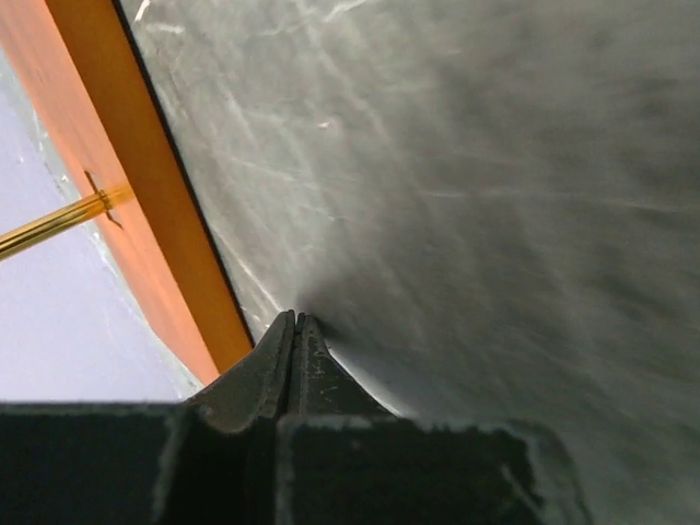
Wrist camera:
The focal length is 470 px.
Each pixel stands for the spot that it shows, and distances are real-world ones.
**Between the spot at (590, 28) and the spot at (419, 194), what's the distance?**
The distance from the spot at (590, 28) to the spot at (419, 194) is 3.7 cm.

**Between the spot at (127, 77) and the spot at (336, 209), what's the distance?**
The distance from the spot at (127, 77) to the spot at (336, 209) is 9.1 cm.

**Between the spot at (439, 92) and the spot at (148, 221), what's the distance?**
The distance from the spot at (439, 92) to the spot at (148, 221) is 12.6 cm.

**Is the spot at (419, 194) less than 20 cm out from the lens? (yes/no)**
Yes.

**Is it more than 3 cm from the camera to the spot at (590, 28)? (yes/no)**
Yes.

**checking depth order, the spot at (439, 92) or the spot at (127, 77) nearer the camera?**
Between the spot at (439, 92) and the spot at (127, 77), the one that comes first in depth is the spot at (439, 92).

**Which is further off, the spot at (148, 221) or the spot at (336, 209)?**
Of the spot at (148, 221) and the spot at (336, 209), the camera is farther from the spot at (148, 221).

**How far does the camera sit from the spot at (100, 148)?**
Measured from the camera, the spot at (100, 148) is 16.3 cm away.

